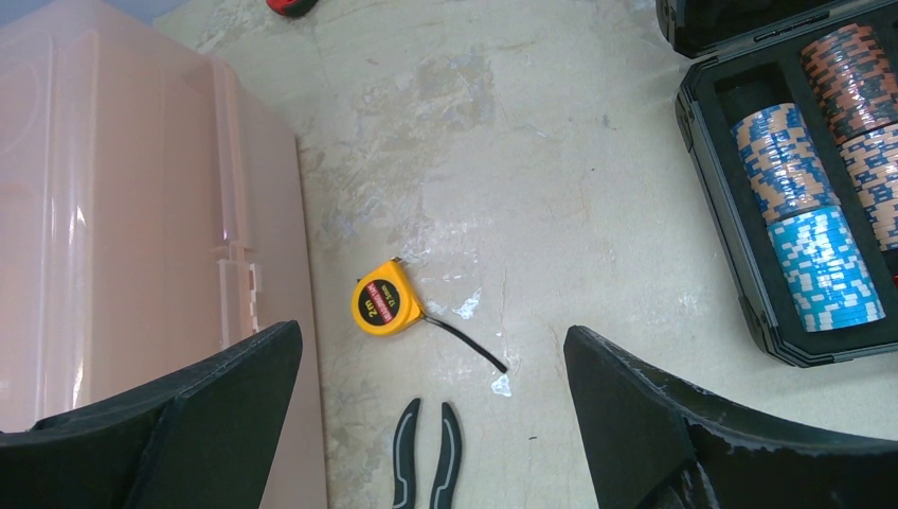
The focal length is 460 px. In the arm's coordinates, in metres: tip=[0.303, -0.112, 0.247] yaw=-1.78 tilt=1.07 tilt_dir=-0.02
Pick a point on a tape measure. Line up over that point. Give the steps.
Tape measure: at (388, 308)
Spot straight below the gripper: (539, 344)
Error right in the picture ≈ -0.124 m
Error up in the picture ≈ 0.029 m
Picture right, in the arm's axes = (cos(yaw), sin(yaw)) = (cos(-1.78), sin(-1.78)) = (-0.208, -0.978)
Picture up, in the arm's axes = (-sin(yaw), cos(yaw)) = (0.978, -0.208)
Move = error right × picture right + error up × picture up = -0.124 × (-0.208, -0.978) + 0.029 × (0.978, -0.208) = (0.054, 0.115) m
New position = tip + move = (0.303, -0.112) + (0.054, 0.115) = (0.357, 0.003) m
Distance to move = √(0.054² + 0.115²) = 0.127 m
Lined up before moving (within 0.02 m)? 0.127 ≥ 0.02, so no
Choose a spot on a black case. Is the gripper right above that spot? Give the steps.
Black case: at (753, 34)
Spot straight below the gripper: (539, 344)
Error right in the picture ≈ 0.159 m
Error up in the picture ≈ 0.204 m
Picture right, in the arm's axes = (cos(yaw), sin(yaw)) = (cos(-1.78), sin(-1.78)) = (-0.208, -0.978)
Picture up, in the arm's axes = (-sin(yaw), cos(yaw)) = (0.978, -0.208)
Move = error right × picture right + error up × picture up = 0.159 × (-0.208, -0.978) + 0.204 × (0.978, -0.208) = (0.166, -0.198) m
New position = tip + move = (0.303, -0.112) + (0.166, -0.198) = (0.469, -0.310) m
Distance to move = √(0.166² + (-0.198)²) = 0.258 m
Lined up (within 0.02 m)? 0.258 ≥ 0.02, so no
